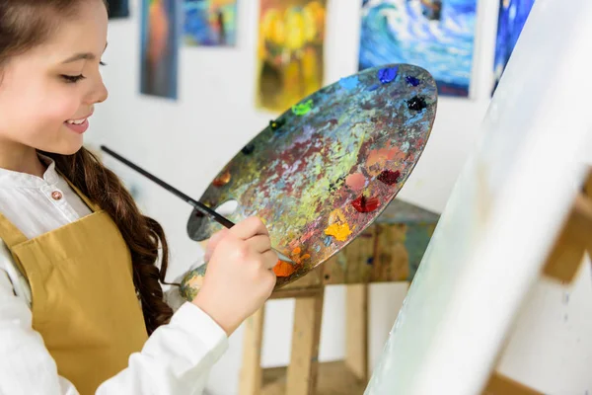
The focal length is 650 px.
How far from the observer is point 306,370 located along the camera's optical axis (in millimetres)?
1498

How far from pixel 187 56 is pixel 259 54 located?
1.84ft

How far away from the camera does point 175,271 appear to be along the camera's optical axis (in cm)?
293

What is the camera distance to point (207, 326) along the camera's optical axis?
2.52 ft

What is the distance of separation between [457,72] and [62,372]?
3.49ft

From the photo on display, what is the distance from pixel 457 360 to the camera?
489mm

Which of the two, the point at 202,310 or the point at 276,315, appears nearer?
the point at 202,310

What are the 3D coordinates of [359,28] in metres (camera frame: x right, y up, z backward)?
(0.17, 0.46, -1.76)

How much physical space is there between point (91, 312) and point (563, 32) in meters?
0.69

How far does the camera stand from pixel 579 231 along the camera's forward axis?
1.51 feet

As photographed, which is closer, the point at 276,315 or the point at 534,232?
the point at 534,232

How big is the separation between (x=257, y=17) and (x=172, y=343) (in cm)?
164

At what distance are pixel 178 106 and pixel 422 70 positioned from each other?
2.00 m

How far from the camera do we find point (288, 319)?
230cm

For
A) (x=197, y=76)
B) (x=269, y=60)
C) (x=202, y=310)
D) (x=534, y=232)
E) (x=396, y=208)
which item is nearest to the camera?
(x=534, y=232)

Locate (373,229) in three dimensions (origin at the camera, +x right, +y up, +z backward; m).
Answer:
(0.16, -0.07, -1.35)

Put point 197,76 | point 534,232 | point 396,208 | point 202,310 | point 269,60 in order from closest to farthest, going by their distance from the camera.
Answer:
point 534,232 → point 202,310 → point 396,208 → point 269,60 → point 197,76

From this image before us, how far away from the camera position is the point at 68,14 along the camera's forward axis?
79 cm

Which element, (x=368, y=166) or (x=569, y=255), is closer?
(x=569, y=255)

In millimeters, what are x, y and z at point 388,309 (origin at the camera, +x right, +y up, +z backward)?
(273, -331, -1917)

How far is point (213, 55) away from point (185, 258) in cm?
86

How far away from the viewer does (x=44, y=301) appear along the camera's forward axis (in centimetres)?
83

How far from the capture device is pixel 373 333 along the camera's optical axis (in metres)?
1.99
